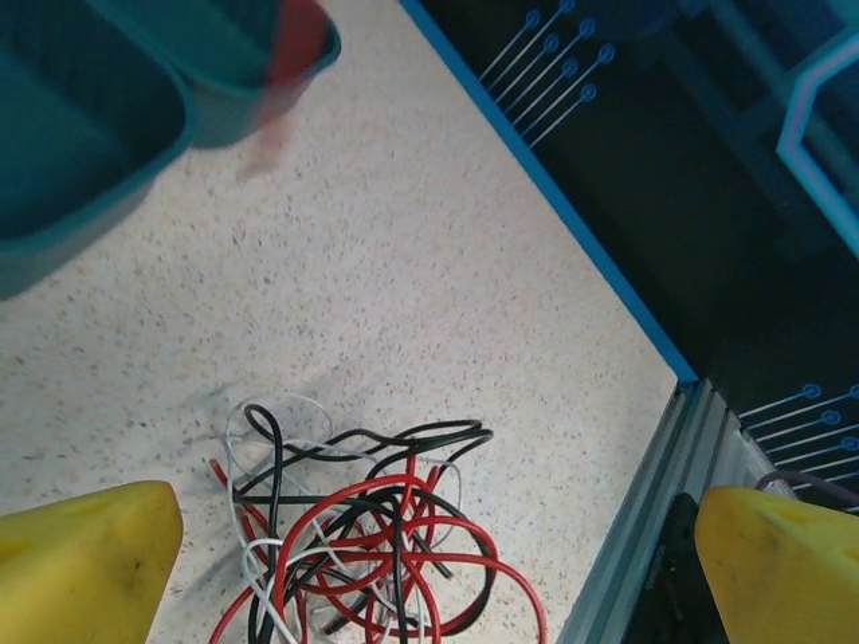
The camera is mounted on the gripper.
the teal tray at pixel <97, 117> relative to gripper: 19.1 cm left; 4.3 cm up; 23.8 cm forward
